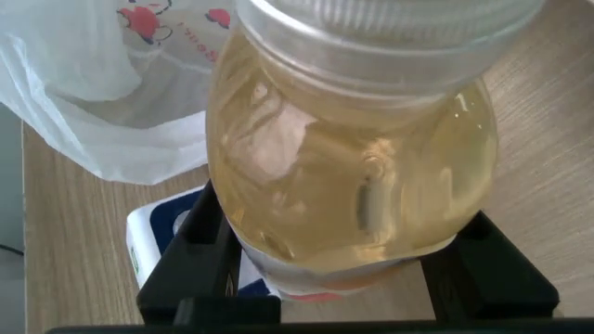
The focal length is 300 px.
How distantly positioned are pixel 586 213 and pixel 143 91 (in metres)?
0.46

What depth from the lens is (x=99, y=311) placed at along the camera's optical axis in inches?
7.76

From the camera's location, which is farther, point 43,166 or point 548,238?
point 548,238

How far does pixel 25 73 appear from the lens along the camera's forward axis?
7.63 inches

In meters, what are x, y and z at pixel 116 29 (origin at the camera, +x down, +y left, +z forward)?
(-0.136, 0.179, 0.300)

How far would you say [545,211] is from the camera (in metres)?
0.33

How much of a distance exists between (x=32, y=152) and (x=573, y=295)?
1.719ft

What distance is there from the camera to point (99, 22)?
285 millimetres

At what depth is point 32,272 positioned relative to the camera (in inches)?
7.68

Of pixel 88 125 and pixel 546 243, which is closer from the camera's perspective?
pixel 88 125

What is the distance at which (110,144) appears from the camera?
0.21m

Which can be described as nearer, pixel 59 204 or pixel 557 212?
pixel 59 204

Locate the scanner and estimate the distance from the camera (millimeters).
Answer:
[152, 242], 181 millimeters

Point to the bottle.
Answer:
(353, 159)

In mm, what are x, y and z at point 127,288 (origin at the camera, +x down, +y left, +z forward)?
(85, 117, 210)

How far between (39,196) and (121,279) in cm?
8.8

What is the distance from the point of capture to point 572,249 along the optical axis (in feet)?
1.02

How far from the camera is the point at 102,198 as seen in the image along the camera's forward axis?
0.24 m

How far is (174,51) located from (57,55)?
13.4cm
